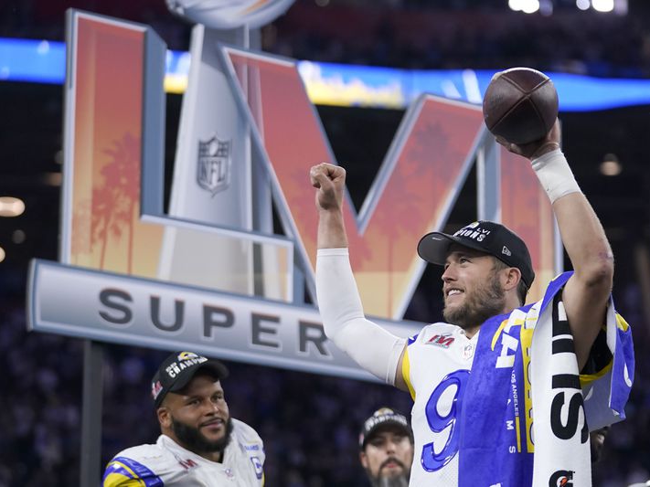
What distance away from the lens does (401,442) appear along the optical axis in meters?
5.38

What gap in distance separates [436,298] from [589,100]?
7.68 m

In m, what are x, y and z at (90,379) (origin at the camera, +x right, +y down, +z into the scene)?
(-1.32, 0.77, 6.21)

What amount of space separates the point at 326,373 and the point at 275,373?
11042 millimetres

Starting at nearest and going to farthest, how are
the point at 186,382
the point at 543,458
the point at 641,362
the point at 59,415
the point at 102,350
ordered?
the point at 543,458
the point at 186,382
the point at 102,350
the point at 59,415
the point at 641,362

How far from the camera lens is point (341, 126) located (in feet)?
60.0

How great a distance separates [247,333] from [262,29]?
11.2 metres

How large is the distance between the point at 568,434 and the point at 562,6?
2121 cm

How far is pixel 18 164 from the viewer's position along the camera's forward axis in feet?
68.0

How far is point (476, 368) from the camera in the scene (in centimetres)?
290

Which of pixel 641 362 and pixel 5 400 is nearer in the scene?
pixel 5 400

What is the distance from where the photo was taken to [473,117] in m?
9.33

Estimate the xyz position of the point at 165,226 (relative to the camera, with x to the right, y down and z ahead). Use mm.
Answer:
(-1087, -119, 7534)

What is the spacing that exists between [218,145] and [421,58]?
8891 millimetres

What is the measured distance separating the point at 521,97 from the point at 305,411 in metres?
15.5

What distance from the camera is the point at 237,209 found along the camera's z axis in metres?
8.03

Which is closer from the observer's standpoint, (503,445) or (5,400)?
(503,445)

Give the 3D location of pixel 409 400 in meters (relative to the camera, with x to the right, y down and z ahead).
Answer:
(1.39, 2.60, 18.26)

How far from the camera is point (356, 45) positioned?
59.1ft

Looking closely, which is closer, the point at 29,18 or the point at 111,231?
the point at 111,231

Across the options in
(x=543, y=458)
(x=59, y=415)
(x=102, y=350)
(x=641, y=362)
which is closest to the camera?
(x=543, y=458)

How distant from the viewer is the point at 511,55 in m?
18.5

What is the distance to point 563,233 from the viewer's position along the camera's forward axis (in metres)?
2.59
